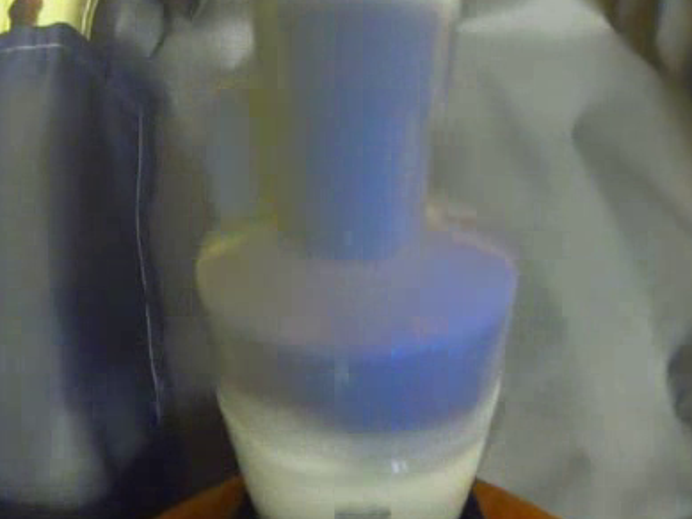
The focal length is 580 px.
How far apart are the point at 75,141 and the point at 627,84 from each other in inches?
7.11

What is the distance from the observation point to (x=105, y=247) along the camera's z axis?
0.439 ft

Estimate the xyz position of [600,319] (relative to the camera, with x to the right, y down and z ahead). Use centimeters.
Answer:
(8.3, 2.2, 17.2)

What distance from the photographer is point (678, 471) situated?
0.521ft

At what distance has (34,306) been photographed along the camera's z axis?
4.32 inches

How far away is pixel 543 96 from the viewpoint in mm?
189

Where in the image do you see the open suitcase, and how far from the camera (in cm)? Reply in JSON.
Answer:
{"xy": [685, 192], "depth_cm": 16.6}

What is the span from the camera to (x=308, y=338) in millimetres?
75

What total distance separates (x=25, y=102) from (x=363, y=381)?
11.3 cm

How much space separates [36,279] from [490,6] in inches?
7.31

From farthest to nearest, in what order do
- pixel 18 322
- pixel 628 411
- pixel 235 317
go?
1. pixel 628 411
2. pixel 18 322
3. pixel 235 317

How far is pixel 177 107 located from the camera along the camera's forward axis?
0.19 metres

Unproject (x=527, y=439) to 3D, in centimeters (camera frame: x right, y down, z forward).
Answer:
(5.7, 6.5, 16.4)

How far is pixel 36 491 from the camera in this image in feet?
0.32

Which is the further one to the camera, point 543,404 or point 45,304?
point 543,404

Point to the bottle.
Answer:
[353, 317]

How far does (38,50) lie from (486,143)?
5.73 inches

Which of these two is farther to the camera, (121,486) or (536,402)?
(536,402)

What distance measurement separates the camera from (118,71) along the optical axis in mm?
156
